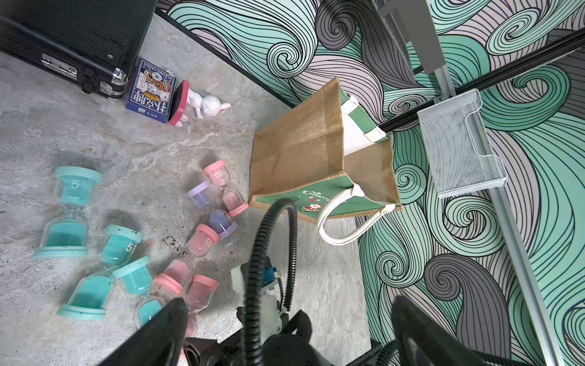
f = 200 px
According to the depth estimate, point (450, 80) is 60.9 cm from the camera.
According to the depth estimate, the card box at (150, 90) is 35.2 cm from the camera.
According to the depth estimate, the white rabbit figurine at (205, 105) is 40.4 cm from the camera.
